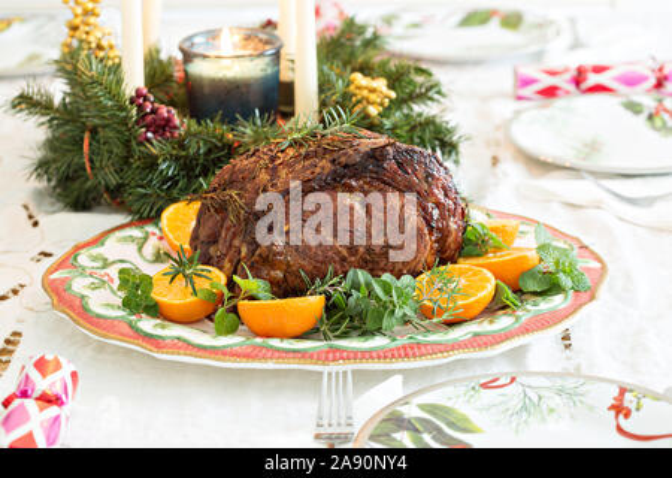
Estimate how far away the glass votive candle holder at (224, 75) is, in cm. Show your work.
Opposite edges: (179, 46), (282, 46)
Real size ≈ 8.9 cm
Apparent size = 282 - 179 = 103 px
Focal length ≈ 1370 px
Depth = focal length · real size / apparent size = 1370 · 8.9 / 103 = 118.4 cm
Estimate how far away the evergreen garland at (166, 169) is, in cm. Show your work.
Opposite edges: (33, 169), (453, 127)
Real size ≈ 36.1 cm
Apparent size = √((453 - 33)² + (169 - 127)²) = 422 px
Depth = focal length · real size / apparent size = 1370 · 36.1 / 422 = 117.2 cm
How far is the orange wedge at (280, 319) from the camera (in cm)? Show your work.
Opposite edges: (237, 312), (325, 306)
Real size ≈ 5.9 cm
Apparent size = √((325 - 237)² + (312 - 306)²) = 88 px
Depth = focal length · real size / apparent size = 1370 · 5.9 / 88 = 91.9 cm
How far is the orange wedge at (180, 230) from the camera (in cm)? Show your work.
Opposite edges: (183, 200), (172, 252)
Real size ≈ 4.2 cm
Apparent size = √((183 - 172)² + (252 - 200)²) = 53 px
Depth = focal length · real size / apparent size = 1370 · 4.2 / 53 = 108.6 cm
